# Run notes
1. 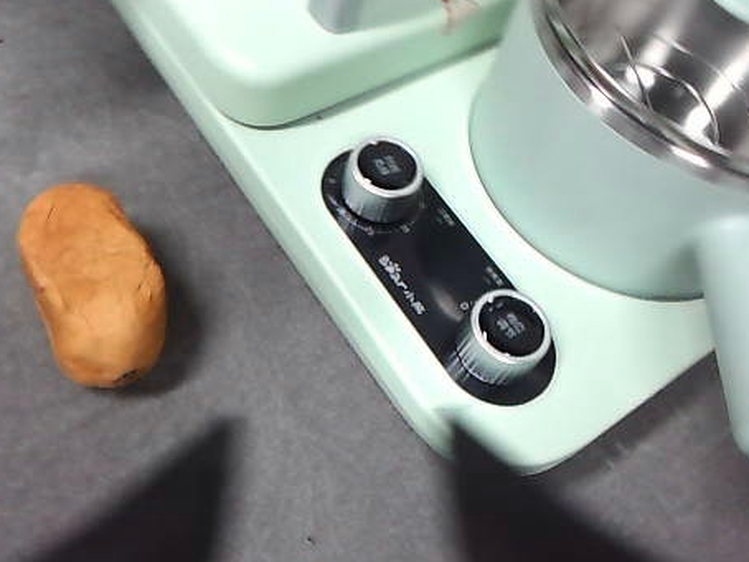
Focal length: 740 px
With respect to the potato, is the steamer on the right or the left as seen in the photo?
right
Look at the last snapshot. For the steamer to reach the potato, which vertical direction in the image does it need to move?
down
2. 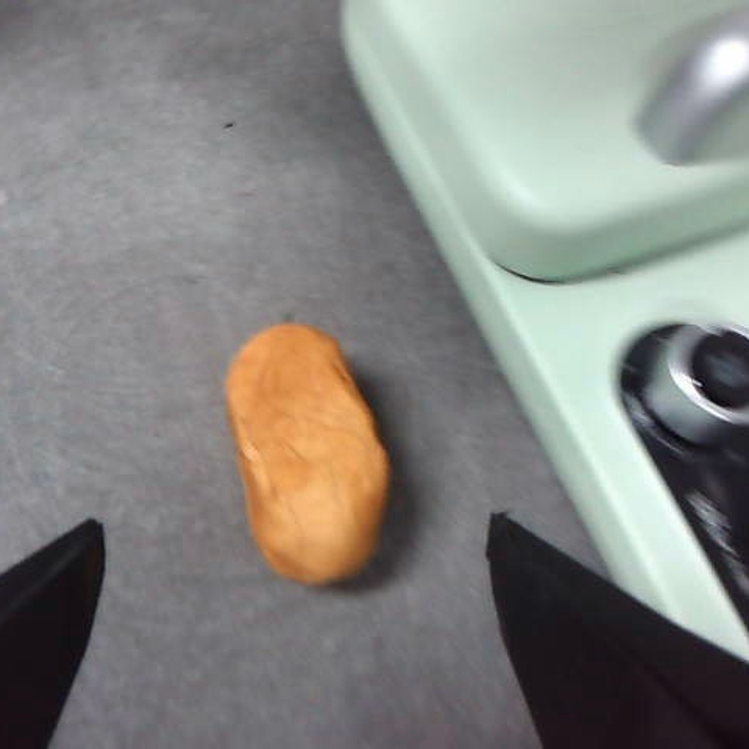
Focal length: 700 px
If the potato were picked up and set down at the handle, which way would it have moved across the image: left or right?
right
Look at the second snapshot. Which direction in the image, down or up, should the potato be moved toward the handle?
up
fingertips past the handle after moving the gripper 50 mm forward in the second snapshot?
no
